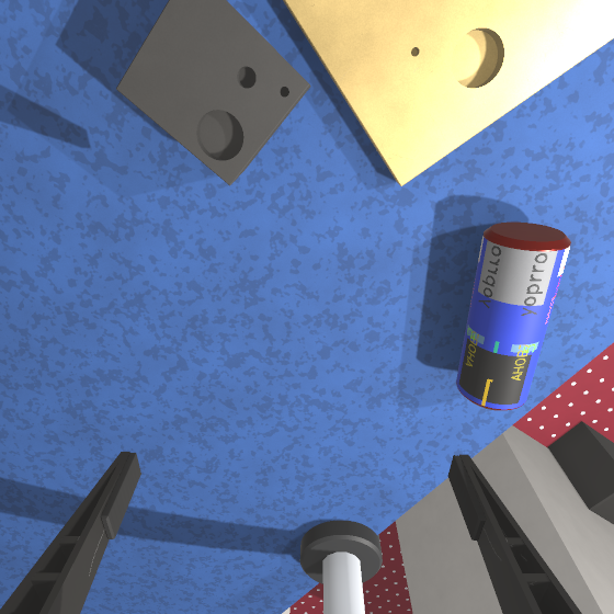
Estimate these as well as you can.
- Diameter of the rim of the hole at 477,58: 3 centimeters
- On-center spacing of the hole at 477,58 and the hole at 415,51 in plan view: 4 centimeters
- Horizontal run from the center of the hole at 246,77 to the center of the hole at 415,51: 9 centimeters
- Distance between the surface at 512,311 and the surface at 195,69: 24 centimeters
